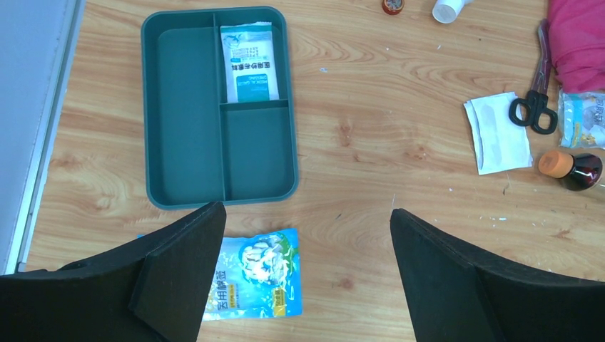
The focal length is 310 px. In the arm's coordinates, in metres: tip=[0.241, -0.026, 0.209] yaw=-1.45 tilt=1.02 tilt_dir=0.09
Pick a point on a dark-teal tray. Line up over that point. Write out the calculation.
Dark-teal tray: at (221, 144)
Going straight down, the gripper lands at: (299, 216)
Error right in the image ≈ -0.085 m
Error up in the image ≈ 0.073 m
Image right, in the arm's axes = (cos(yaw), sin(yaw)) = (cos(-1.45), sin(-1.45)) = (0.121, -0.993)
Image up, in the arm's axes = (-sin(yaw), cos(yaw)) = (0.993, 0.121)
Move = error right × image right + error up × image up = -0.085 × (0.121, -0.993) + 0.073 × (0.993, 0.121) = (0.062, 0.093) m
Target = tip + move = (0.241, -0.026) + (0.062, 0.093) = (0.303, 0.067) m
Distance to move = √(0.062² + 0.093²) = 0.112 m
Lined up before the move (within 0.02 m)? 0.112 ≥ 0.02, so no
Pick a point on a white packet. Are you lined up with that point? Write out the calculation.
White packet: at (246, 39)
Going straight down, the gripper lands at: (299, 216)
Error right in the image ≈ -0.068 m
Error up in the image ≈ 0.202 m
Image right, in the arm's axes = (cos(yaw), sin(yaw)) = (cos(-1.45), sin(-1.45)) = (0.121, -0.993)
Image up, in the arm's axes = (-sin(yaw), cos(yaw)) = (0.993, 0.121)
Move = error right × image right + error up × image up = -0.068 × (0.121, -0.993) + 0.202 × (0.993, 0.121) = (0.192, 0.092) m
Target = tip + move = (0.241, -0.026) + (0.192, 0.092) = (0.433, 0.066) m
Distance to move = √(0.192² + 0.092²) = 0.213 m
Lined up (within 0.02 m)? 0.213 ≥ 0.02, so no
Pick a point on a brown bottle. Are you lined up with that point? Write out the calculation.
Brown bottle: at (576, 169)
Going straight down, the gripper lands at: (299, 216)
Error right in the image ≈ 0.297 m
Error up in the image ≈ 0.056 m
Image right, in the arm's axes = (cos(yaw), sin(yaw)) = (cos(-1.45), sin(-1.45)) = (0.121, -0.993)
Image up, in the arm's axes = (-sin(yaw), cos(yaw)) = (0.993, 0.121)
Move = error right × image right + error up × image up = 0.297 × (0.121, -0.993) + 0.056 × (0.993, 0.121) = (0.092, -0.288) m
Target = tip + move = (0.241, -0.026) + (0.092, -0.288) = (0.333, -0.314) m
Distance to move = √(0.092² + (-0.288)²) = 0.302 m
Lined up (within 0.02 m)? 0.302 ≥ 0.02, so no
